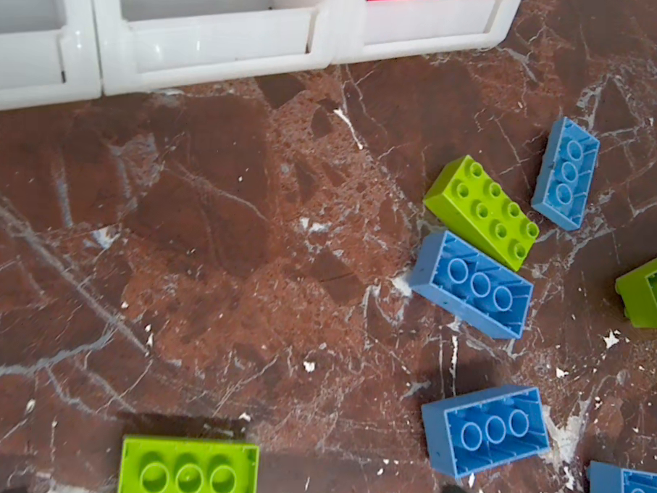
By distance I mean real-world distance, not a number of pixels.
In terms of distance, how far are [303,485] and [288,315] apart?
0.081m

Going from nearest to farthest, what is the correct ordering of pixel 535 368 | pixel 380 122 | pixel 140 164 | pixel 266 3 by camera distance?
pixel 140 164 < pixel 266 3 < pixel 380 122 < pixel 535 368

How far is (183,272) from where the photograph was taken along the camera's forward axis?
9.42 inches

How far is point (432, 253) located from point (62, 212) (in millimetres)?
197

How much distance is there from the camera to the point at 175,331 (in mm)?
233

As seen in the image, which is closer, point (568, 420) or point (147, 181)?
point (147, 181)

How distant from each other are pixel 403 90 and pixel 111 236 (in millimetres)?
199

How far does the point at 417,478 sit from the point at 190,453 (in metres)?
0.131

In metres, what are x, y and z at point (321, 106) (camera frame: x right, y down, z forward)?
(-0.006, -0.077, 0.292)

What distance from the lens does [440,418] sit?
27.2cm

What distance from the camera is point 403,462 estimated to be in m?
0.282

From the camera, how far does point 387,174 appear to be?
306 millimetres

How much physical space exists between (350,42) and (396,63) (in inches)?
2.74

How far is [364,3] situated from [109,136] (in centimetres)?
14.3

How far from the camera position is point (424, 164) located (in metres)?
0.320

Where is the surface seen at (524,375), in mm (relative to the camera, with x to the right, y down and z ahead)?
(115, 73, 329)

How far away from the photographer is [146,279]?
0.755 ft

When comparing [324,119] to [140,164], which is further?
[324,119]

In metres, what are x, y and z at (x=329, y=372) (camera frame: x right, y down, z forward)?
(-0.001, 0.063, 0.269)

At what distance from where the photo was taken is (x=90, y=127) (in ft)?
0.745

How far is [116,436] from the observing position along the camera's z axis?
0.702 feet

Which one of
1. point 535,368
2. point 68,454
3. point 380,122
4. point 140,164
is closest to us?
point 68,454

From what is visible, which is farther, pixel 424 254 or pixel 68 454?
pixel 424 254
